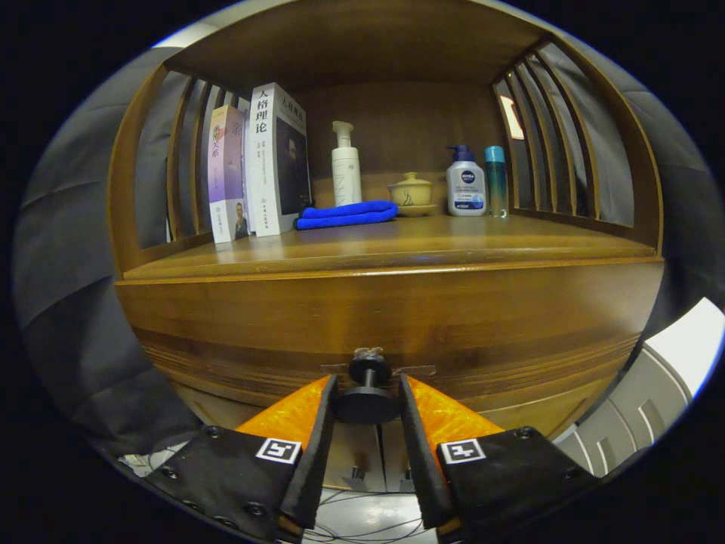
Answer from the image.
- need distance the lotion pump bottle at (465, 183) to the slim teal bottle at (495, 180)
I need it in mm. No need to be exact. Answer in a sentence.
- It's about 62 mm.
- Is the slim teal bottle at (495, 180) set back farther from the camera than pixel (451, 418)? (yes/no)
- Yes.
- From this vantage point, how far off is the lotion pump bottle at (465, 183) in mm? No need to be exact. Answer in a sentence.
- Its depth is about 342 mm.
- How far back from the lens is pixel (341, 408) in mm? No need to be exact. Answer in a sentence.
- That's 114 mm.
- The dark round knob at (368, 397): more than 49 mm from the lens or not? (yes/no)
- Yes.
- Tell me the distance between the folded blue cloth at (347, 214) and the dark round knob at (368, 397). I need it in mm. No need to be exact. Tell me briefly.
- 261 mm
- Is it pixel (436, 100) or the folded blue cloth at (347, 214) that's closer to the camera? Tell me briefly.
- The folded blue cloth at (347, 214).
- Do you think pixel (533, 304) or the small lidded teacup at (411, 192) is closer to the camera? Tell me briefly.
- Pixel (533, 304), by the look of it.
